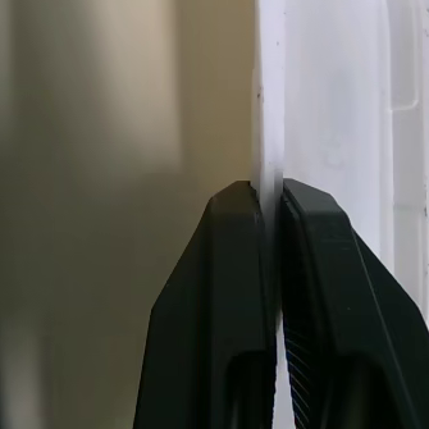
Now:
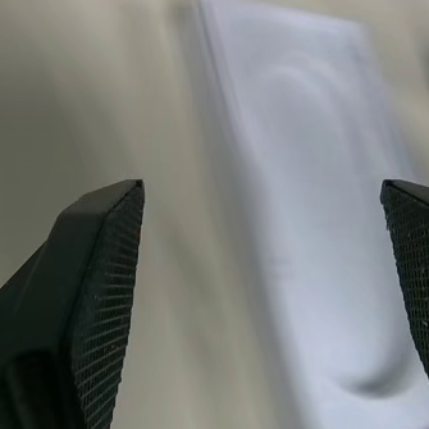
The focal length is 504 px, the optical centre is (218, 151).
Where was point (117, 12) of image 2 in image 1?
out of view
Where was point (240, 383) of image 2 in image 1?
hidden
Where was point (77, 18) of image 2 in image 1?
out of view
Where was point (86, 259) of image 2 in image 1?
on the gripper
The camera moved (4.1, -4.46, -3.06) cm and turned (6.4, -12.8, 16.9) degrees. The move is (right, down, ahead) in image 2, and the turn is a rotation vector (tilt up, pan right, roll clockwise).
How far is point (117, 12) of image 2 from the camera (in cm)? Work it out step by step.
Match in image 1: out of view, so can't triangulate
Estimated depth: about 21.9 cm
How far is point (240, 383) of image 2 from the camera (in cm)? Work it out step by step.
Match in image 1: hidden, so can't triangulate
Estimated depth: about 17.3 cm
